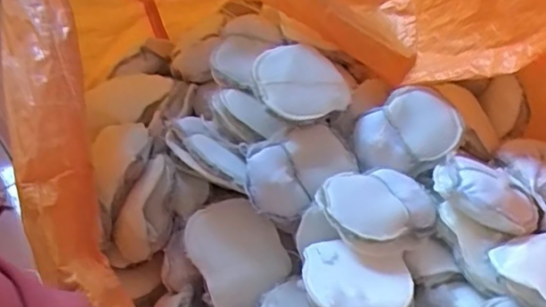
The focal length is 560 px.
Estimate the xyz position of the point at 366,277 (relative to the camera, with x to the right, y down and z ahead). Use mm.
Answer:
(125, 165, 740)

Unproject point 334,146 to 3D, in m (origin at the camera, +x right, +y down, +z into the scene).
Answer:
(0.102, -0.012, 0.922)

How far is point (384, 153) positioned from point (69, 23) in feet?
1.677

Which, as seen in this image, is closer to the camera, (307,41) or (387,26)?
(307,41)

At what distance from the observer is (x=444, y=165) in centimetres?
86.6

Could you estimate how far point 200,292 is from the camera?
2.711ft

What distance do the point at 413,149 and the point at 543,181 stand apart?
0.196m

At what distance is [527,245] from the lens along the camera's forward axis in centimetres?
74.2

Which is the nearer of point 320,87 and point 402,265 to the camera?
point 402,265

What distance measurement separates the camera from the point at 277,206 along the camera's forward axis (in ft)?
2.745

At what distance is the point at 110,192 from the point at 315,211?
318 mm

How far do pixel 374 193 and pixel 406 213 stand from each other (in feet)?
0.176

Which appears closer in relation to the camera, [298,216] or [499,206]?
[499,206]

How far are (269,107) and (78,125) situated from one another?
297 mm

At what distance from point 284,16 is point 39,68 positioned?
0.453 meters

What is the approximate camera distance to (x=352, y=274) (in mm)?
740

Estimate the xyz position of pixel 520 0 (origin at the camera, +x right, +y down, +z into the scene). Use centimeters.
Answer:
(35.7, -22.1, 80.1)

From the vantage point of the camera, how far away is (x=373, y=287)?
0.725 metres

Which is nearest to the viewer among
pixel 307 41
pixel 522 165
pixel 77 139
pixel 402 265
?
pixel 77 139

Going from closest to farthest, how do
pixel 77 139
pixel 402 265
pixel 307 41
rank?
pixel 77 139 → pixel 402 265 → pixel 307 41

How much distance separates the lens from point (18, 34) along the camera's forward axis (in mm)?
767

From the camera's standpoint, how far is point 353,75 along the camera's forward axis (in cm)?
104.7

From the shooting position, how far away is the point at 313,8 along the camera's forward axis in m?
1.024
